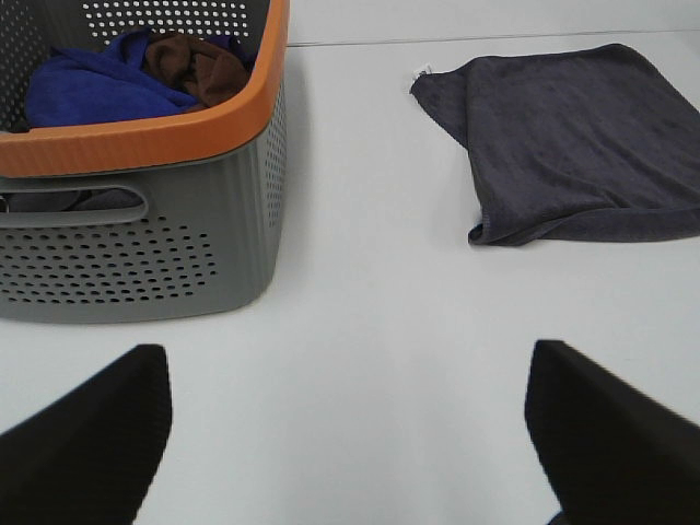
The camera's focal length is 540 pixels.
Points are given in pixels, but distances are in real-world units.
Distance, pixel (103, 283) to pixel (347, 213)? 21.6 cm.
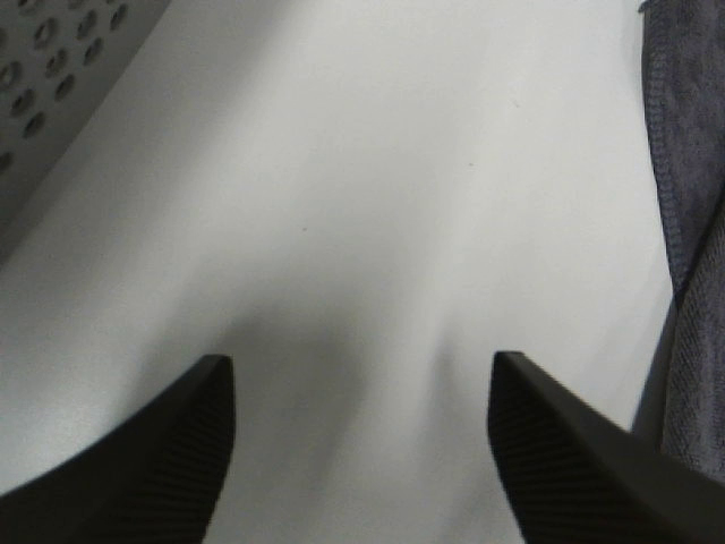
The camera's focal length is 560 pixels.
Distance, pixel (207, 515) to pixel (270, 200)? 8.5 cm.
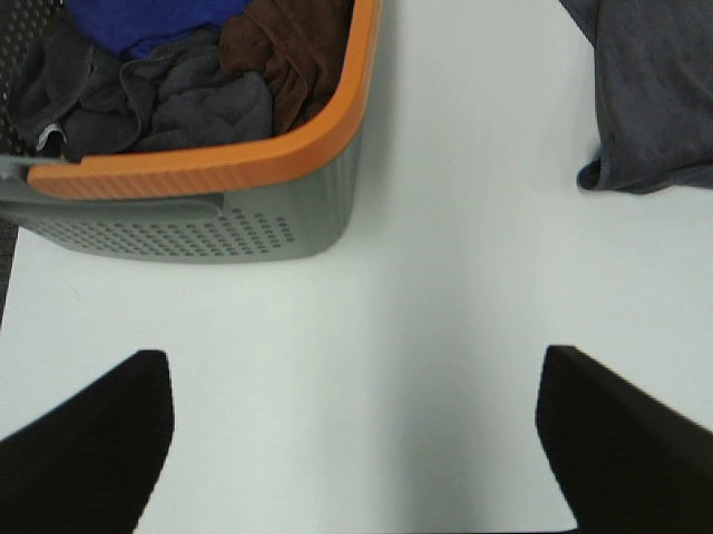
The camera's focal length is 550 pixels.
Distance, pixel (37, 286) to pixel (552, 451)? 40.0 cm.
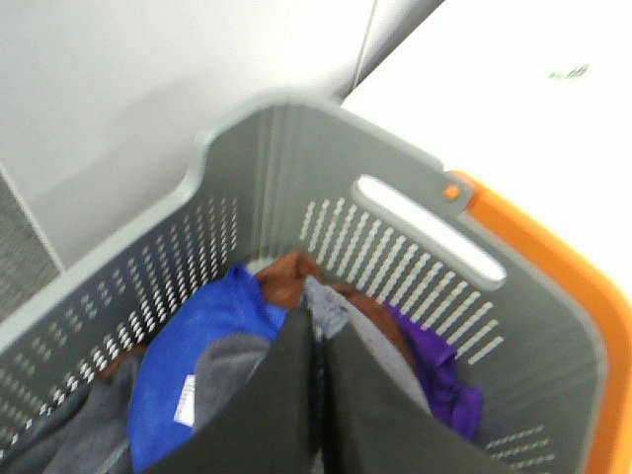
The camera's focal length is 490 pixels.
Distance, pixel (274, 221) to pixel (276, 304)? 7.0 cm.
